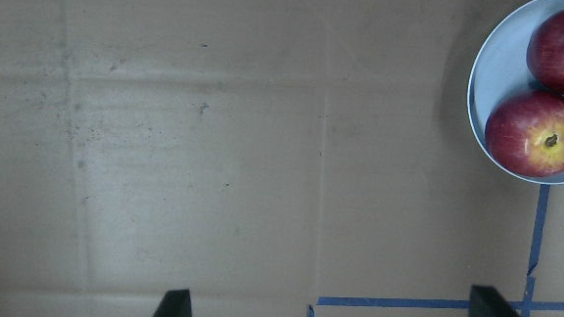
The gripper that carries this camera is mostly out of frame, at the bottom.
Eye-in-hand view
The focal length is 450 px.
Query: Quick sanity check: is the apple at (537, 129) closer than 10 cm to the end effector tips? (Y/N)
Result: N
